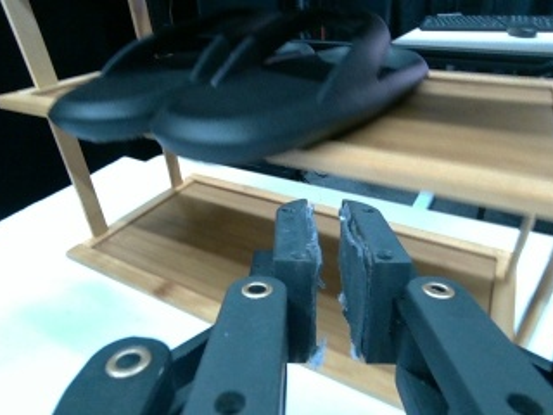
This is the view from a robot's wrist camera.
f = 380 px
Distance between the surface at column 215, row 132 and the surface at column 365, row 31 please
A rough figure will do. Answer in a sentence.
The Euclidean distance from the surface at column 215, row 132 to the surface at column 365, row 31 measures 14 cm.

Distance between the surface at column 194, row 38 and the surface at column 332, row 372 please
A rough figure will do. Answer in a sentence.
The Euclidean distance from the surface at column 194, row 38 to the surface at column 332, row 372 measures 30 cm.

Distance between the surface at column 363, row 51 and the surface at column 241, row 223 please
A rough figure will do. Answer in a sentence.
The Euclidean distance from the surface at column 363, row 51 to the surface at column 241, row 223 measures 30 cm.

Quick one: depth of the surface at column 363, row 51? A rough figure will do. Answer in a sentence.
The depth of the surface at column 363, row 51 is 23 cm.

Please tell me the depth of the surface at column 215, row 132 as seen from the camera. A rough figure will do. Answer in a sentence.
The depth of the surface at column 215, row 132 is 18 cm.

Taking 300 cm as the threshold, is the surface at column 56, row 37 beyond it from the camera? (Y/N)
N

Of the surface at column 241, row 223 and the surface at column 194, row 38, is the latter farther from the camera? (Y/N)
N

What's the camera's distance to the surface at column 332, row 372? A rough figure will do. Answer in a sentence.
As far as I can tell, the surface at column 332, row 372 is 29 cm from the camera.

